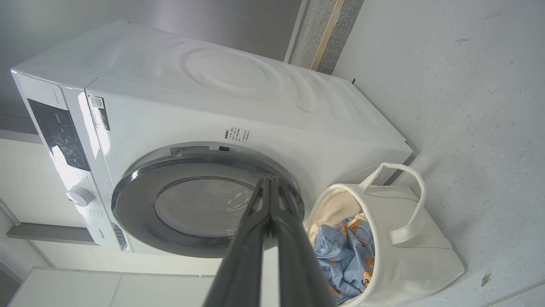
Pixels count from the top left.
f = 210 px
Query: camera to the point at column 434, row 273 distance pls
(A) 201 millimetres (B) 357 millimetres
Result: (B) 357 millimetres
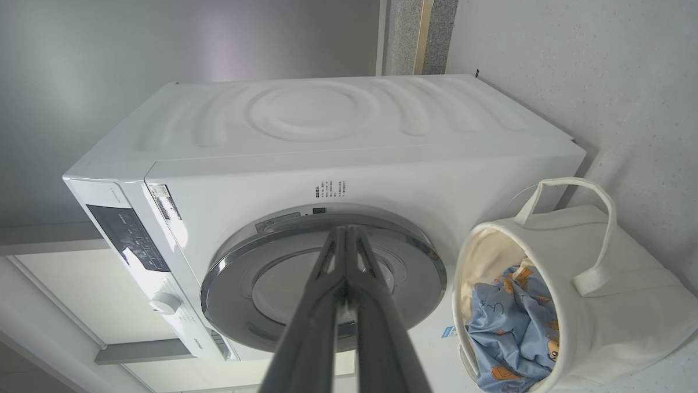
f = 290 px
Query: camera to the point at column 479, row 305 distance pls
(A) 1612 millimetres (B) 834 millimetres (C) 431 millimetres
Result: (C) 431 millimetres
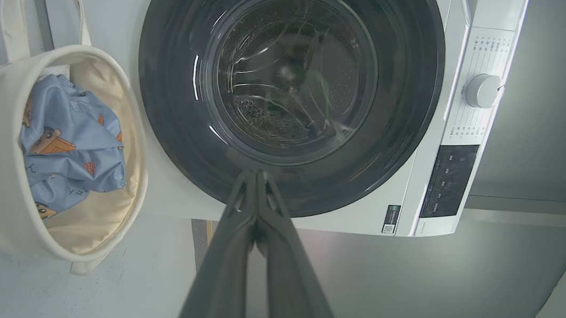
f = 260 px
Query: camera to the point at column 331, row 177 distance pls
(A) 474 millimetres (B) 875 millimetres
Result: (A) 474 millimetres
